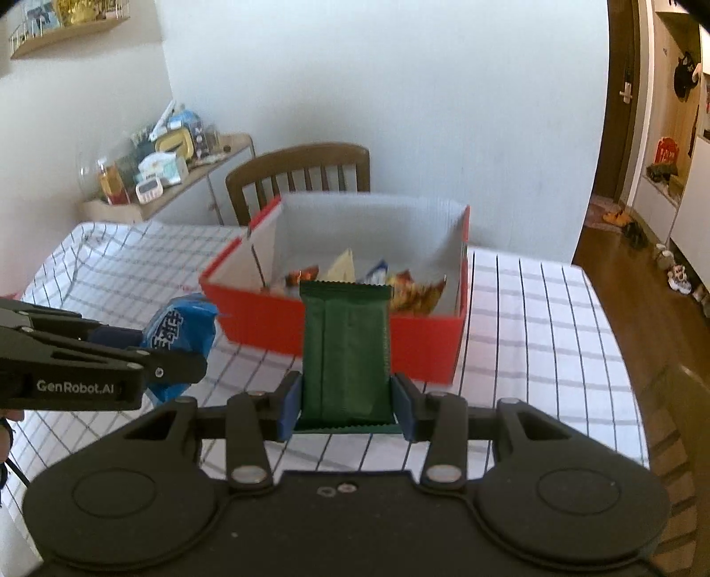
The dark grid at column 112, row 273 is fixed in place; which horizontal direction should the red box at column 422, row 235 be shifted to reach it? left
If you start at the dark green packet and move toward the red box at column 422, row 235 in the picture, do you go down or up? up
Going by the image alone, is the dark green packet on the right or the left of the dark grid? right
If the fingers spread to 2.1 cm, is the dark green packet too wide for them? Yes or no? yes
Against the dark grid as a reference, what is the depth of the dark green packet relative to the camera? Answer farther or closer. closer
